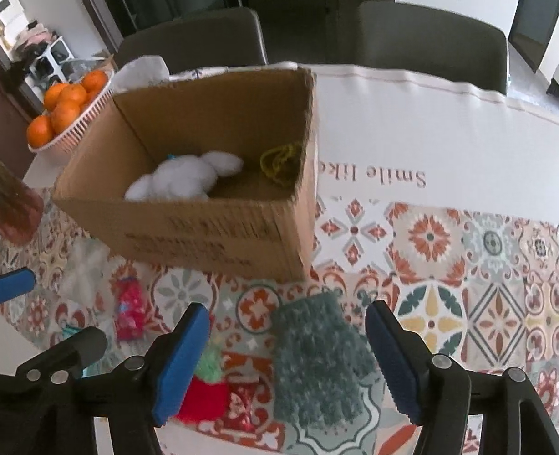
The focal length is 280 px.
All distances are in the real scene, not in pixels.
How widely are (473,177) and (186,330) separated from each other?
0.39 m

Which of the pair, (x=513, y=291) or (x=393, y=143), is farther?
(x=393, y=143)

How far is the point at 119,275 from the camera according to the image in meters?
0.33

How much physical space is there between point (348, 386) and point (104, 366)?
0.29 metres

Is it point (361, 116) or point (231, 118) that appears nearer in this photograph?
point (231, 118)

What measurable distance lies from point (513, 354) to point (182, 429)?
1.255 ft

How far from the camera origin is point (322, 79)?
0.44 meters

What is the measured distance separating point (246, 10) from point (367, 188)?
423mm

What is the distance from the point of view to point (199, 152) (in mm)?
336

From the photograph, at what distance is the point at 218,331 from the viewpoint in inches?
11.08

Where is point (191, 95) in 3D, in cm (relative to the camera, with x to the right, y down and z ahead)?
(-9.2, -13.7, 25.8)

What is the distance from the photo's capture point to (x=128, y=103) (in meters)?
0.27

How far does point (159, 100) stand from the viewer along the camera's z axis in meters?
0.27

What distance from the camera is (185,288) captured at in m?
0.31

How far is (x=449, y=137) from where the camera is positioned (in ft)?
1.16

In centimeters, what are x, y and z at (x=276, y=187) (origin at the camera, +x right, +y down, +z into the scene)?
(-0.4, -4.8, 33.1)

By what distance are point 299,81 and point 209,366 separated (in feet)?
0.88

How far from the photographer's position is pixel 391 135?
0.37 meters

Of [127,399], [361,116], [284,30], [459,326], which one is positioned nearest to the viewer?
[127,399]

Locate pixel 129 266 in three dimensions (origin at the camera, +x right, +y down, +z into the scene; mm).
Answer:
(-200, 50, 333)

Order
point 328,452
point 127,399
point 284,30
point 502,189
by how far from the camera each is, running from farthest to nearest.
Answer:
point 284,30 > point 502,189 > point 328,452 > point 127,399

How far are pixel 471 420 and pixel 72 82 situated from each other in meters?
2.14

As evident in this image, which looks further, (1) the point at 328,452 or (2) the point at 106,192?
(2) the point at 106,192
